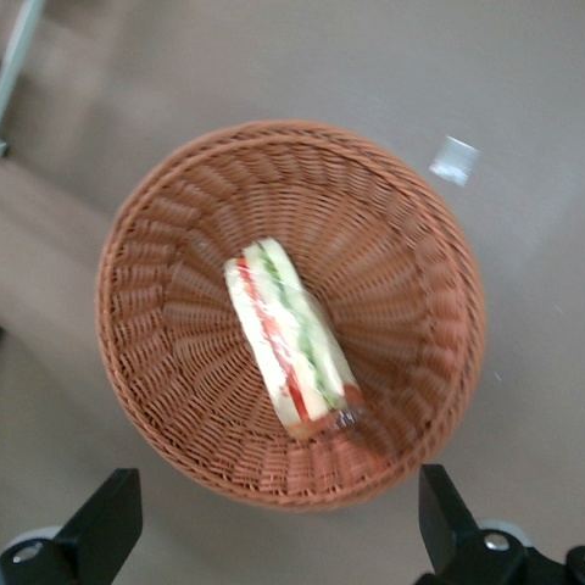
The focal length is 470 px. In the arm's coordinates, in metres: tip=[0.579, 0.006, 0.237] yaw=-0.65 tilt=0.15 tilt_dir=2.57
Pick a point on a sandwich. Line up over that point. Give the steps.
Sandwich: pixel (285, 345)
Spot straight below the gripper: (326, 339)
Offset right in the image ≈ -0.026 m
Offset up in the image ≈ -0.004 m
Image right, in the arm's axes = (cos(yaw), sin(yaw)) = (cos(-0.65), sin(-0.65)) = (0.796, -0.605)
Image up, in the arm's axes = (-sin(yaw), cos(yaw)) = (0.605, 0.796)
Move = offset right × image right + offset up × image up = -0.026 × (0.796, -0.605) + (-0.004) × (0.605, 0.796) = (-0.023, 0.013) m
Target = tip + move = (0.579, 0.006) + (-0.023, 0.013) = (0.556, 0.019) m
Length of the move = √((-0.023)² + 0.013²) = 0.026 m
Lined up to begin with (within 0.02 m)? 0.026 ≥ 0.02, so no
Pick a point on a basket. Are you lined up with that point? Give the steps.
Basket: pixel (151, 390)
Spot straight below the gripper: (326, 339)
Offset right in the image ≈ -0.154 m
Offset up in the image ≈ -0.063 m
Image right, in the arm's axes = (cos(yaw), sin(yaw)) = (cos(-0.65), sin(-0.65)) = (0.796, -0.605)
Image up, in the arm's axes = (-sin(yaw), cos(yaw)) = (0.605, 0.796)
Move = offset right × image right + offset up × image up = -0.154 × (0.796, -0.605) + (-0.063) × (0.605, 0.796) = (-0.161, 0.043) m
Target = tip + move = (0.579, 0.006) + (-0.161, 0.043) = (0.418, 0.049) m
Length of the move = √((-0.161)² + 0.043²) = 0.167 m
Lined up (within 0.02 m)? 0.167 ≥ 0.02, so no
